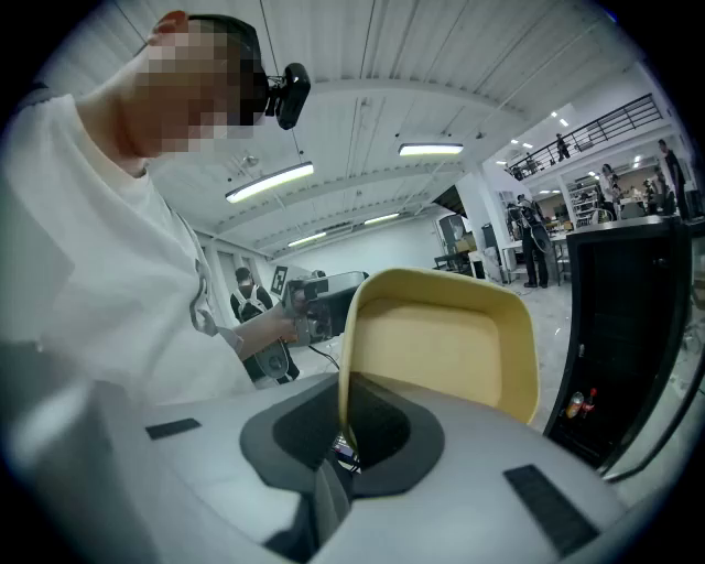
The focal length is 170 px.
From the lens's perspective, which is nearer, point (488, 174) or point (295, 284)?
point (295, 284)

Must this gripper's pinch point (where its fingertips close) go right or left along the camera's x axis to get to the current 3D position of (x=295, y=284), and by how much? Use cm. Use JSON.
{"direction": "left", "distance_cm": 8.5}

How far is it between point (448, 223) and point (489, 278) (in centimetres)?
225.4

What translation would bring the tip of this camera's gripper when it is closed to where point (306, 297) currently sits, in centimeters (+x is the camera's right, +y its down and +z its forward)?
(-6.4, -3.6, 16.9)

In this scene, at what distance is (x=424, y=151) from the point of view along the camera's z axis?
1987 mm

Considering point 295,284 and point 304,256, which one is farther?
point 304,256

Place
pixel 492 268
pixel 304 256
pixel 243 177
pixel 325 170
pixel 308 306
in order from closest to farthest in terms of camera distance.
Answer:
pixel 308 306 → pixel 243 177 → pixel 325 170 → pixel 492 268 → pixel 304 256

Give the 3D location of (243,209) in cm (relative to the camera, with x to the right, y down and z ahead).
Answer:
(-205.0, -152.7, 277.2)

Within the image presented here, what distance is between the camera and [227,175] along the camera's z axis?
1.743m

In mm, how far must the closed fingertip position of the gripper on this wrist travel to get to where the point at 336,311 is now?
172

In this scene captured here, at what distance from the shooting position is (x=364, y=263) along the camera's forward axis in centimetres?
524.7

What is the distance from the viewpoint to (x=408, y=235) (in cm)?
528.4

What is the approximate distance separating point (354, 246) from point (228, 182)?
3.857 metres

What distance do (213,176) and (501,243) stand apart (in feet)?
18.105

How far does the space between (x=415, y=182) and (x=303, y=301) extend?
15.866ft

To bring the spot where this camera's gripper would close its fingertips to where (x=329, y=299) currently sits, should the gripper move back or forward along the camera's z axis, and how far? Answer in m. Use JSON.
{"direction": "forward", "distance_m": 0.160}

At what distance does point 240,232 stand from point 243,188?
2.260 metres

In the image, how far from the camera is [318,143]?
5.988 feet

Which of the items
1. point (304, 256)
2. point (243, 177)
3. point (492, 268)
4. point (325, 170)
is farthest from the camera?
point (304, 256)

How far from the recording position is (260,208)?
290.1 centimetres

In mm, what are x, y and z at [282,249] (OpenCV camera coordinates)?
(-2148, -1242, 5112)

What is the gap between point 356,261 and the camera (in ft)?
17.167

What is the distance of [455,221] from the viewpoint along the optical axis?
4541 mm

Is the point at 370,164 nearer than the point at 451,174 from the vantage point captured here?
Yes

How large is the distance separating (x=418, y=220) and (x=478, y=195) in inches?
85.63

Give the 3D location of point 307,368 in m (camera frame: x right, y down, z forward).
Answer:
(-0.660, 1.297, 2.493)

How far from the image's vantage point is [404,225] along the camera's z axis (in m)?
5.275
